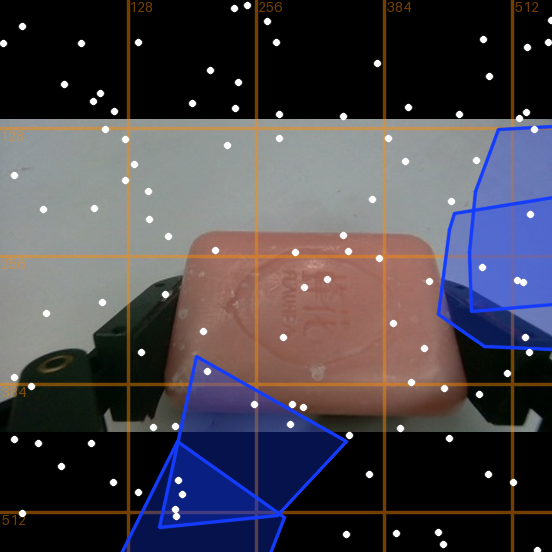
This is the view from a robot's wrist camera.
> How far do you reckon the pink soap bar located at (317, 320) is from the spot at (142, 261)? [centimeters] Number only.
8.0
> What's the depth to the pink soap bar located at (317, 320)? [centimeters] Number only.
7.1
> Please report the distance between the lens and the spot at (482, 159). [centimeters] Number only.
14.1
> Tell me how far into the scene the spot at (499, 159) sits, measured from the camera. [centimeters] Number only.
14.1
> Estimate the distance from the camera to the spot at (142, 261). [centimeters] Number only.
11.5
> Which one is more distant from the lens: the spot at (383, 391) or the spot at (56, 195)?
spot at (56, 195)
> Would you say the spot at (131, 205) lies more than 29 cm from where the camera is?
No.
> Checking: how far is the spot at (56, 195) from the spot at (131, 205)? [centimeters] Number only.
3.7
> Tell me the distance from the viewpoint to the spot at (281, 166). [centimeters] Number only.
14.0
